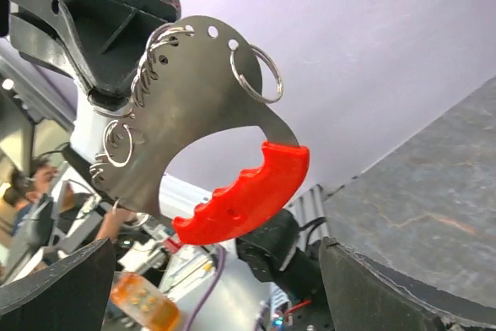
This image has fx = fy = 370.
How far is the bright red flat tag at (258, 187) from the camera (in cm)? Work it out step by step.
Real size: about 7.4 cm
Opposite edges: (191, 244), (306, 147)
Apparent size = sqrt((306 - 191)^2 + (244 - 147)^2) = 150 px
Depth = focal length * real size / apparent size = 370 * 7.4 / 150 = 18.3 cm
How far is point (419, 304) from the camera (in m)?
0.081
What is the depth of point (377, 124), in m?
0.724
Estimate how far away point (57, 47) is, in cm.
21.8
